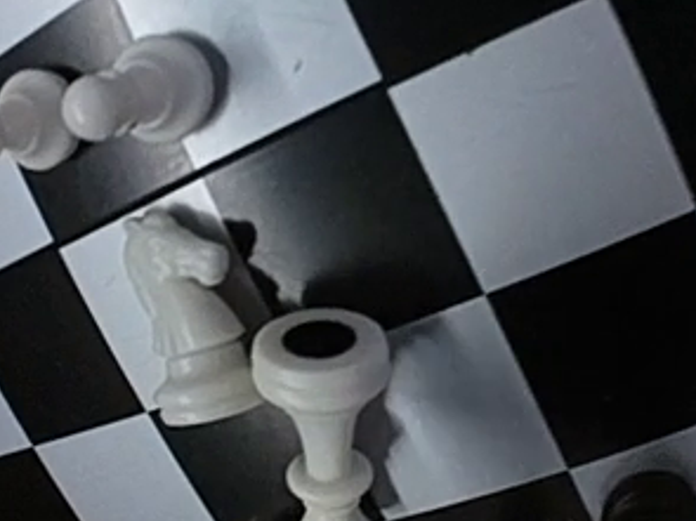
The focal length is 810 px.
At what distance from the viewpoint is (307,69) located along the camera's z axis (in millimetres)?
108

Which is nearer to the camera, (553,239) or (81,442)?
(553,239)

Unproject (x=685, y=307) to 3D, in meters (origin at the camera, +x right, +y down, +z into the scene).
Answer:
(0.046, 0.007, 0.105)

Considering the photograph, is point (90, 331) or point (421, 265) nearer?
point (421, 265)

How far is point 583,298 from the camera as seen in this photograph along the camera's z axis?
10.8cm

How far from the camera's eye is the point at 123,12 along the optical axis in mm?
113

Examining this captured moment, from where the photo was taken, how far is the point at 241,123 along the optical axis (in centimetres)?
11.3

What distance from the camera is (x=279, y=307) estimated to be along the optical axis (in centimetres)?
12.1

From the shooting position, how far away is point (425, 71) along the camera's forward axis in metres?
0.10

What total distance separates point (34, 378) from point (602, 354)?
0.327 feet

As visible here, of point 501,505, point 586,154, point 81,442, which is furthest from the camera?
point 81,442

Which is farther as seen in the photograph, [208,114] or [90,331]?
[90,331]

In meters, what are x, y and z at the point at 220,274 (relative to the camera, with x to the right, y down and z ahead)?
(-0.019, 0.002, 0.117)

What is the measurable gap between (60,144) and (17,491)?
0.261 feet

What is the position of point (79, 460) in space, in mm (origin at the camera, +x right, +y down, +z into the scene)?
(-51, 39, 145)

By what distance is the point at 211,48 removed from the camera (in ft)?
0.36

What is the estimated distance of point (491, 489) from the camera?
122mm

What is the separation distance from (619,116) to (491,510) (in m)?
0.07

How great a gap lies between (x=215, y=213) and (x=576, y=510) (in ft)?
0.24

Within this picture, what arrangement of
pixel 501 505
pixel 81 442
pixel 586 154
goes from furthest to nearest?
pixel 81 442
pixel 501 505
pixel 586 154

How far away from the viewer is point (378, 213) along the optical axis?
11.2 centimetres

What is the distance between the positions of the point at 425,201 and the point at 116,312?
0.06 metres

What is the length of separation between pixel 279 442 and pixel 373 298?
3.2 cm
